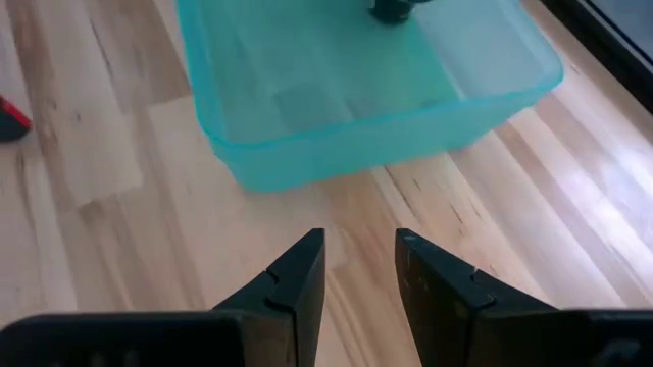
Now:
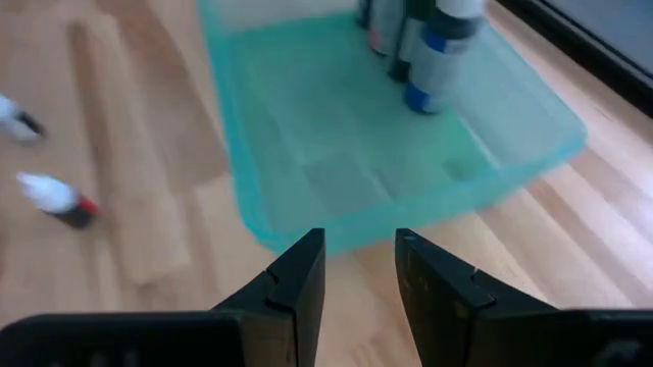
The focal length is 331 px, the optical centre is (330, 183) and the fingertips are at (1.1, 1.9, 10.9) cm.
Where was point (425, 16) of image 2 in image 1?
out of view
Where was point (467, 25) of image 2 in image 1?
out of view
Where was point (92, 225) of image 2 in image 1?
[22, 136]
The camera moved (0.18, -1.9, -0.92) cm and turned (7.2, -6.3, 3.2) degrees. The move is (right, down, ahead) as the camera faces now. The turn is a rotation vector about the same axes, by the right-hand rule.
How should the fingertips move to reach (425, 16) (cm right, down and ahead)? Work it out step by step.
Match in image 1: out of view, so can't triangulate
Estimated depth ~ 22.5 cm
Right of the camera ~ 6.6 cm
Down from the camera ~ -11.5 cm
From the fingertips = (right, down, depth) - fingertips = (6.6, -11.5, 22.5) - (1.1, 1.9, 10.9) = (5.5, -13.4, 11.6) cm
Between the fingers? no
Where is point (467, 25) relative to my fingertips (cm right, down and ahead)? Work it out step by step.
Match in image 1: out of view, so can't triangulate
Estimated depth ~ 20.2 cm
Right of the camera ~ 8.5 cm
Down from the camera ~ -9.7 cm
From the fingertips = (right, down, depth) - fingertips = (8.5, -9.7, 20.2) - (1.1, 1.9, 10.9) = (7.4, -11.6, 9.3) cm
Between the fingers? no
